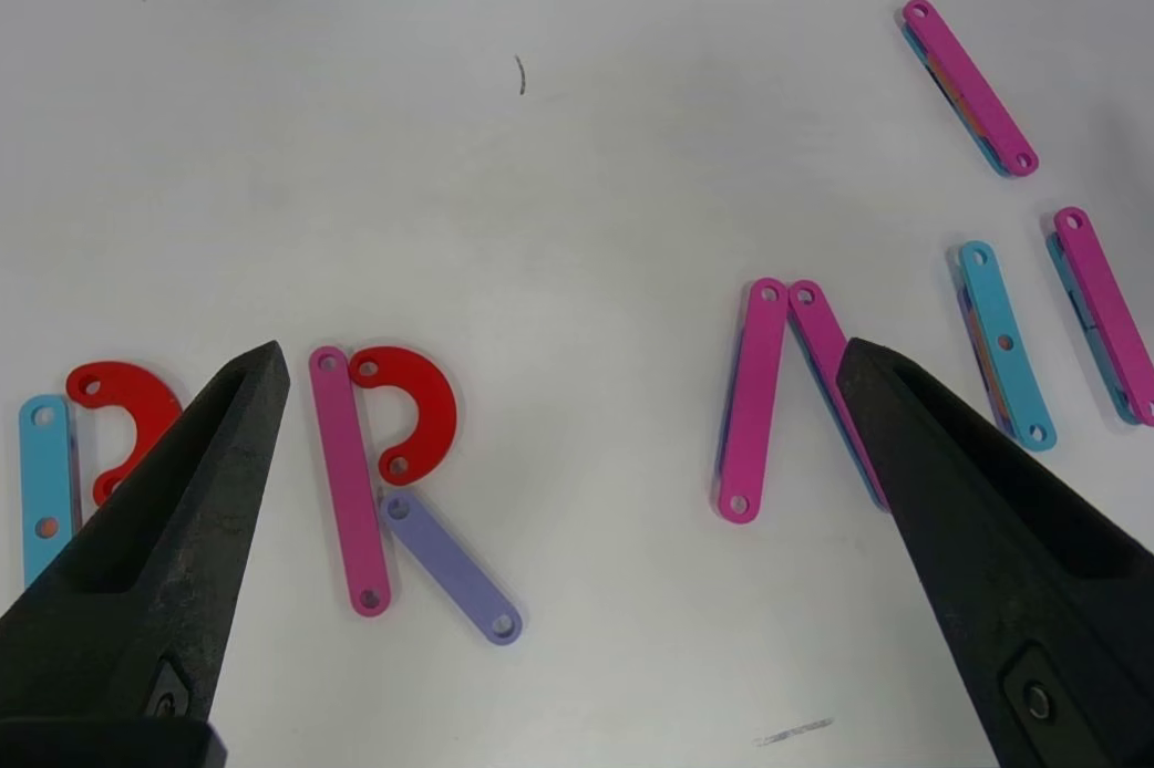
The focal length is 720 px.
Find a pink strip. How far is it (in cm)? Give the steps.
Location: (346, 457)
Opposite edges: (326, 346), (373, 615)
Size in pixels = sqrt((373 - 326)^2 + (615 - 346)^2) = 273 px
True size: about 13.1 cm
Distance from the camera = focal length * true size / size in pixels = 720 * 13.1 / 273 = 34.5 cm
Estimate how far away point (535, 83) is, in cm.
42.3
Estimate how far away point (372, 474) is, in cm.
34.3
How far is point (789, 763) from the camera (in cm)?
32.1
